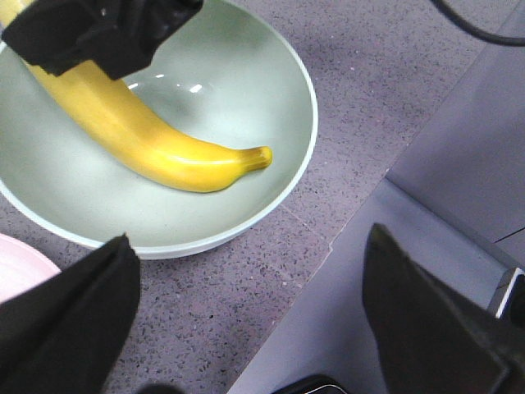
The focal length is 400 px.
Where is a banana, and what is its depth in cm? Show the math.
Location: (177, 160)
Edges: (38, 80), (238, 177)
Apparent size = sqrt((238 - 38)^2 + (177 - 80)^2) = 222 px
Actual size: about 14.0 cm
Depth = focal length * actual size / apparent size = 400 * 14.0 / 222 = 25.2 cm
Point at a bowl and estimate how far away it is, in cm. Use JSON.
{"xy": [226, 81], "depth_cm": 31.8}
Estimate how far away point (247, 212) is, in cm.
25.6
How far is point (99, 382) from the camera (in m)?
0.092
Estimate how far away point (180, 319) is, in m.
0.272
